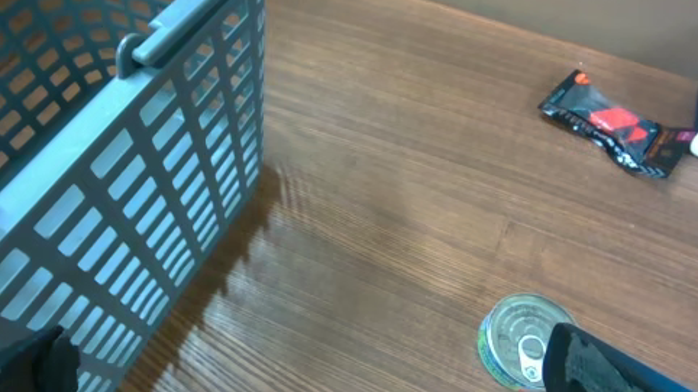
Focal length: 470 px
Q: Along the line the hand is pointing, how far ahead of the fingertips does the round can lie?
A: about 21.9 centimeters
Q: The round can sits on which side of the fingers, left or right?
A: right
